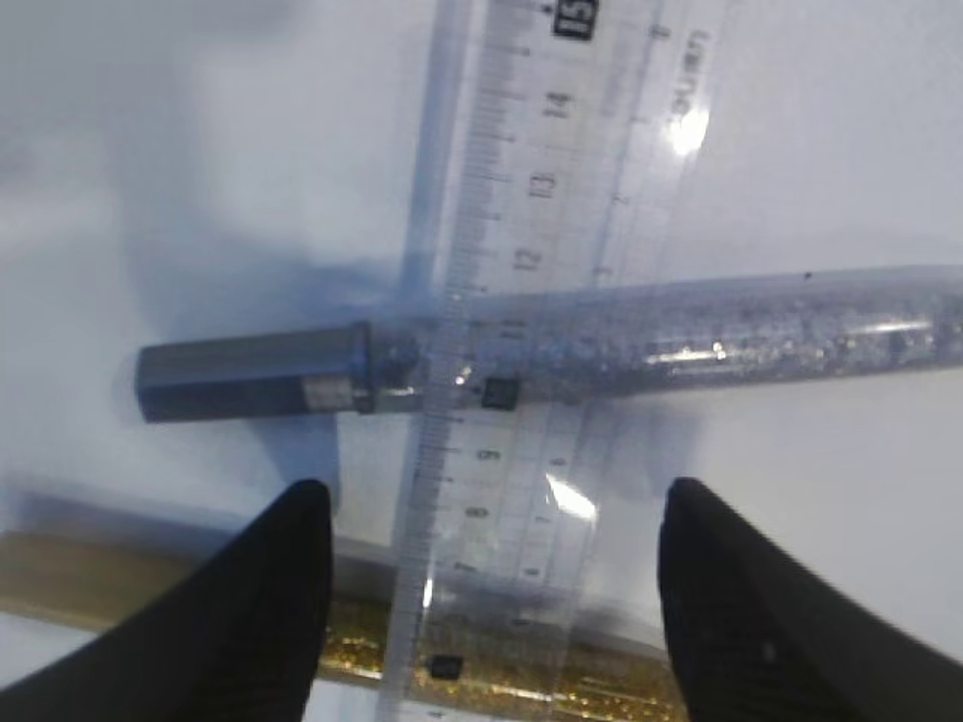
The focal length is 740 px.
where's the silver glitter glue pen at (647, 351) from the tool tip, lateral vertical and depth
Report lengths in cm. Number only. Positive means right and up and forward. (+2.2, +3.2, +0.0)
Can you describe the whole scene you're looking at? A clear ruler with black numbers lies on a pale surface, crossing over a silvery tube with a grey cap and a gold tube near the bottom. My two dark gripper fingers reach in from the lower edge of the view, one on each side of the ruler.
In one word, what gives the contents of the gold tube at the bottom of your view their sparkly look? Glitter
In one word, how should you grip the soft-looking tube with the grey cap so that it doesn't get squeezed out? Gently
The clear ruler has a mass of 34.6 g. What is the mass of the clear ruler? 34.6 g
